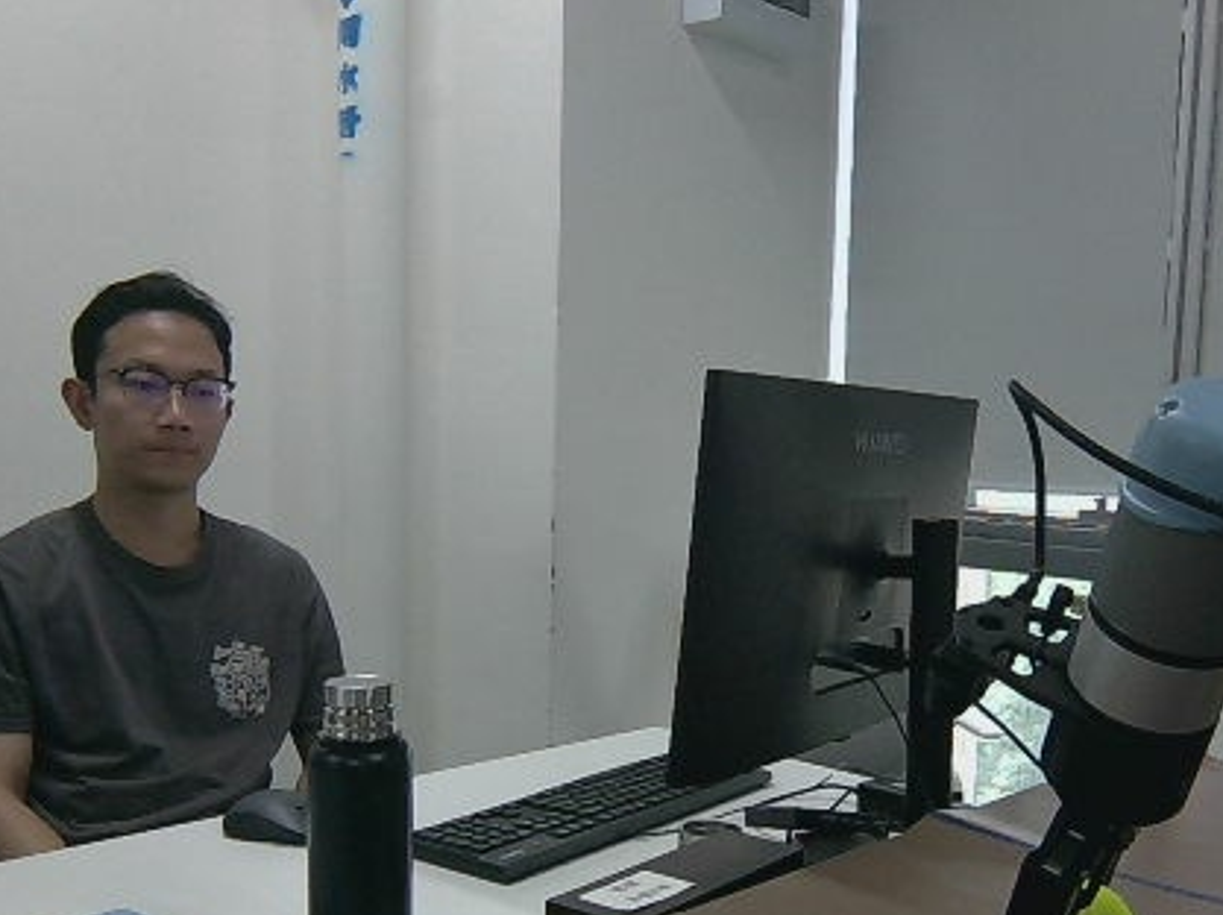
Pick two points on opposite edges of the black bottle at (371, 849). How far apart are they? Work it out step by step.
Actual span: about 6.8 cm
Opposite edges: (309, 851), (412, 849)
Apparent span = sqrt((412 - 309)^2 + (851 - 849)^2) = 103 px
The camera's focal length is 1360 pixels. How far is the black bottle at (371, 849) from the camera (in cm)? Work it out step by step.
Distance from the camera = focal length * actual span / apparent span = 1360 * 6.8 / 103 = 89.8 cm
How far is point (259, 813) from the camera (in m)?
1.304
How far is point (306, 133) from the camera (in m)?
2.626
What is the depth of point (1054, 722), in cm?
64.3
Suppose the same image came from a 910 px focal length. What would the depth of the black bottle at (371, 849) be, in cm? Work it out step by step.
Distance from the camera = focal length * actual span / apparent span = 910 * 6.8 / 103 = 60.1 cm
